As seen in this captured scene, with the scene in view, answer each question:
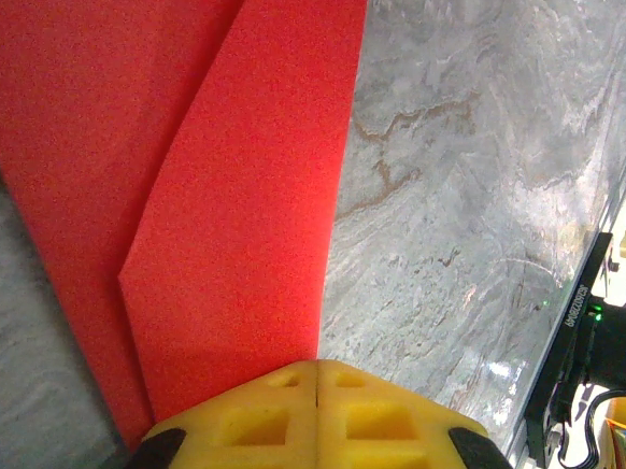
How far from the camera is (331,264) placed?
0.099 metres

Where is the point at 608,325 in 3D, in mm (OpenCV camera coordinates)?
(210, 65, 300)

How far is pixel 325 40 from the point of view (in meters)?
0.081

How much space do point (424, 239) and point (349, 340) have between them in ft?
0.138

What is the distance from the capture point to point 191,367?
2.75 inches

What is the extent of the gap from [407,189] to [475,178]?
48mm

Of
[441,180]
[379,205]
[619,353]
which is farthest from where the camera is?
[619,353]

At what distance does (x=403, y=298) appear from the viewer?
0.417 feet

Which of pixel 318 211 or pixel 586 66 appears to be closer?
pixel 318 211

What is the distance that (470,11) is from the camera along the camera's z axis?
13.2cm

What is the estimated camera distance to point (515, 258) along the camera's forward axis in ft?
0.663

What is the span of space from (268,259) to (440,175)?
7.6 centimetres

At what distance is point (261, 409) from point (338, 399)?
0.043 ft

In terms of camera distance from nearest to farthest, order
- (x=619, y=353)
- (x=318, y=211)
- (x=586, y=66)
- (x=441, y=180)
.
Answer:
(x=318, y=211)
(x=441, y=180)
(x=586, y=66)
(x=619, y=353)

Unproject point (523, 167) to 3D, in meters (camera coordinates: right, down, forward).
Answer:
(0.096, -0.031, 0.192)

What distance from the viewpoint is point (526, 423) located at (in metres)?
0.272

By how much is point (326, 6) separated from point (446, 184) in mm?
75

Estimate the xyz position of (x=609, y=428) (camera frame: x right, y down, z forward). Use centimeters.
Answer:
(41.7, 27.3, 59.8)

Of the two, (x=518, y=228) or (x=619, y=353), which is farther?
(x=619, y=353)

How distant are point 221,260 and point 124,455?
35mm

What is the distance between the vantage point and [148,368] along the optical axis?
0.211 feet

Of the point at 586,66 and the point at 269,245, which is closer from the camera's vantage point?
the point at 269,245

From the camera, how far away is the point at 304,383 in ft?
0.259
